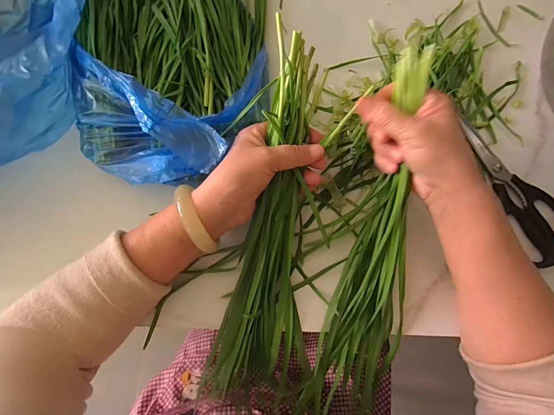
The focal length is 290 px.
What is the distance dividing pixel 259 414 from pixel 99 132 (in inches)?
16.10

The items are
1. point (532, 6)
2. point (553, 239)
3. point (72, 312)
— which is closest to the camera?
point (72, 312)

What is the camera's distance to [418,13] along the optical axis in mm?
422

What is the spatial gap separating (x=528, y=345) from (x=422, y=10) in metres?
0.434

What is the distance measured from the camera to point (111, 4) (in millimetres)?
356

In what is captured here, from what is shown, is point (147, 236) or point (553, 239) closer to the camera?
point (147, 236)

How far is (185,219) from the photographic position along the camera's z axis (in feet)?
0.852

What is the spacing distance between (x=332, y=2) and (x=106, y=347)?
1.676 feet

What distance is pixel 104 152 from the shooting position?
305 mm

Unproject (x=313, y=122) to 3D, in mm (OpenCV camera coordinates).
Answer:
(45, -106, 371)

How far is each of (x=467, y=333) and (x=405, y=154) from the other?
190mm

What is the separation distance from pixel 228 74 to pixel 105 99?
0.136 meters

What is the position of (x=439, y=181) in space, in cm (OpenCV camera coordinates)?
(14.1, -2.2, 25.7)

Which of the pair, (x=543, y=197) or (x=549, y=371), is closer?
(x=549, y=371)

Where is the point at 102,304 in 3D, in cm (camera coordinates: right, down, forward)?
(-15.1, 8.4, 25.1)

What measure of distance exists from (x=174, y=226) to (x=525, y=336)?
1.059ft

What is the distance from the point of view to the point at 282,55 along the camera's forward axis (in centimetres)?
26.2

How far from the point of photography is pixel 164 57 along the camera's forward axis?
0.342m

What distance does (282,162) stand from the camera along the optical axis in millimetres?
274

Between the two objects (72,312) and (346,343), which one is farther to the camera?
(346,343)

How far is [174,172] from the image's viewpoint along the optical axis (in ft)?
1.004

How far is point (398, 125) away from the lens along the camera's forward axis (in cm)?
25.5

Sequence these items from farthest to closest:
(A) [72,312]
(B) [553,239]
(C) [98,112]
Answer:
(B) [553,239] > (C) [98,112] > (A) [72,312]
